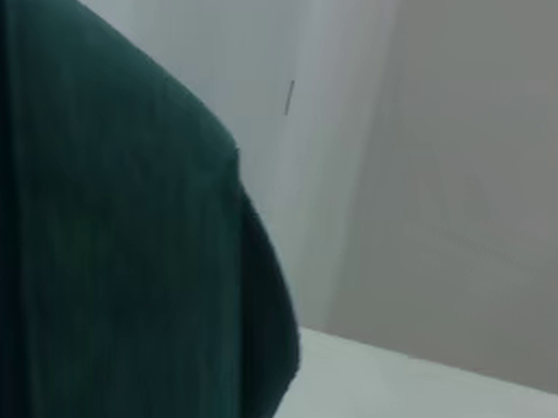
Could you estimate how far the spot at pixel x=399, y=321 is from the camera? Its depth is about 1.74 metres.
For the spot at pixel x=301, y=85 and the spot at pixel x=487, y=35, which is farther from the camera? The spot at pixel x=487, y=35, by depth.
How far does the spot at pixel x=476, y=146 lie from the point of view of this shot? It's roughly 1.70 metres from the lens.
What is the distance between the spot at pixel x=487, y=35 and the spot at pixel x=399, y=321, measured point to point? That's roughly 0.37 metres.
